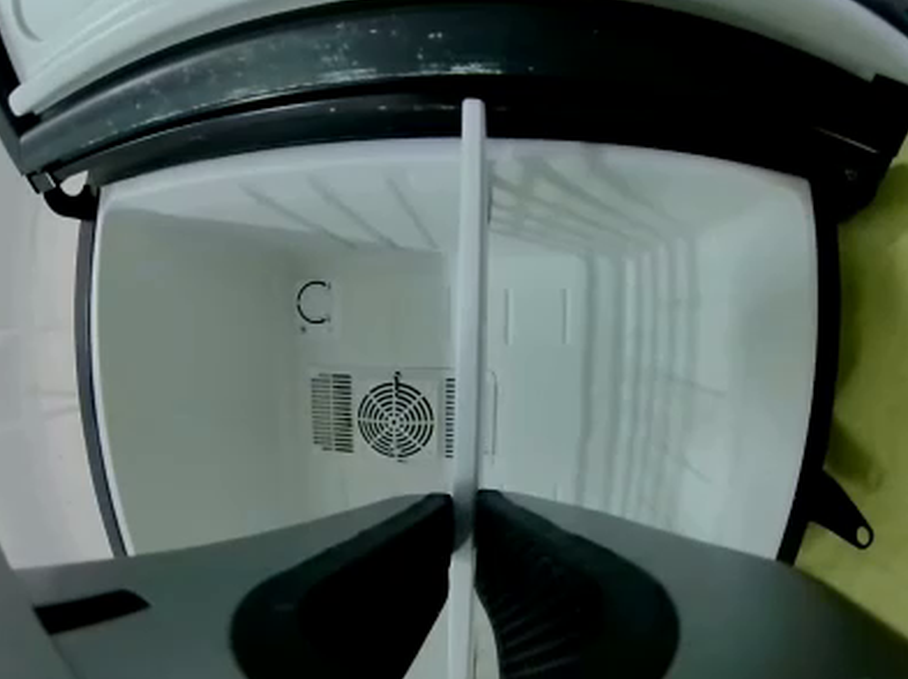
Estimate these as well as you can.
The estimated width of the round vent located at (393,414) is 3.1 inches.
